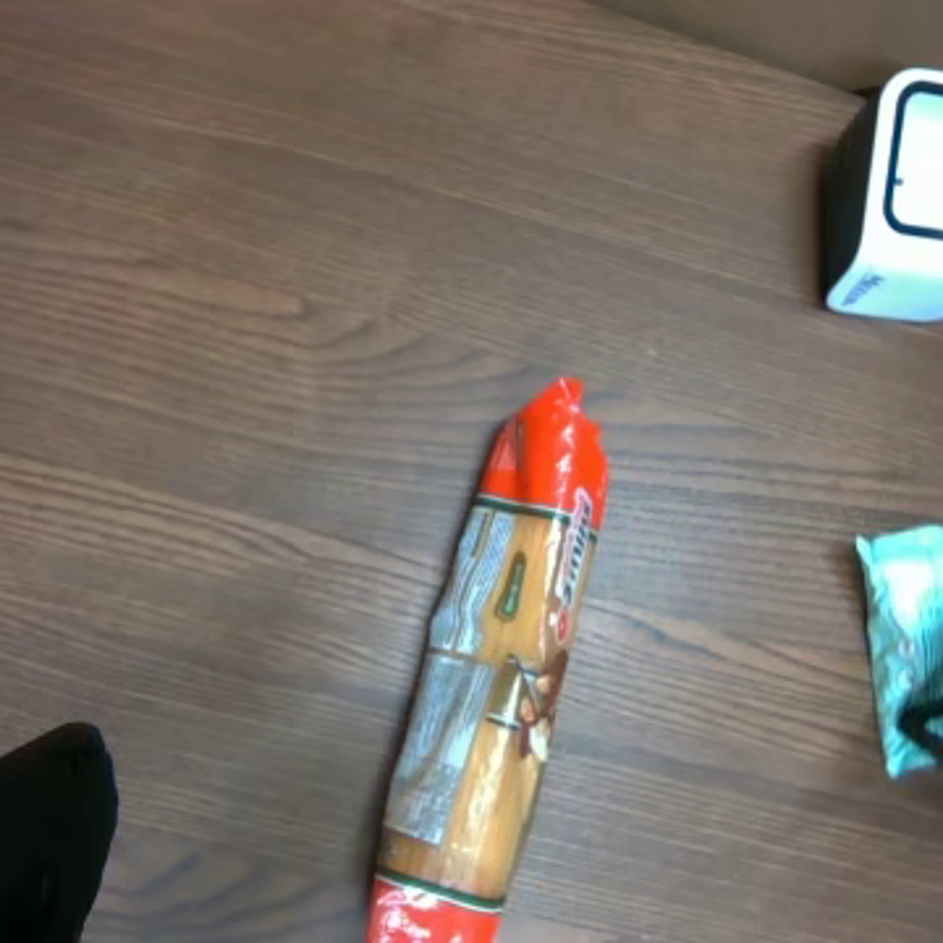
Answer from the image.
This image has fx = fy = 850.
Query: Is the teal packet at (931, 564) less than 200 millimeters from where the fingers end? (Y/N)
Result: N
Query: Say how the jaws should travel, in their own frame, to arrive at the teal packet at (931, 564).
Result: right 215 millimeters; down 185 millimeters; forward 338 millimeters
